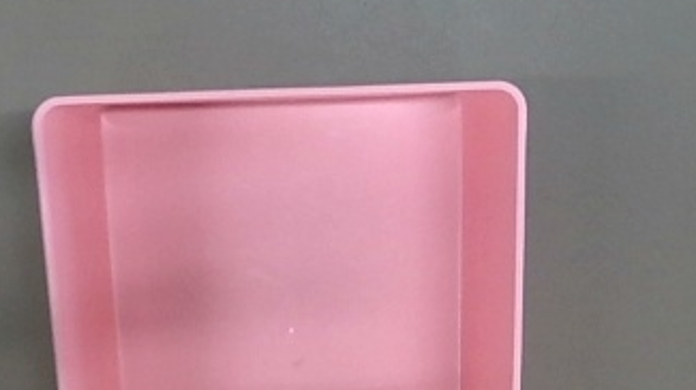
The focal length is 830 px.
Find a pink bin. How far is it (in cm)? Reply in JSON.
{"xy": [285, 266], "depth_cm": 51.9}
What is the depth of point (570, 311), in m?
0.53
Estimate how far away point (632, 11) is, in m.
0.49
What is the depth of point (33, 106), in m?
0.50
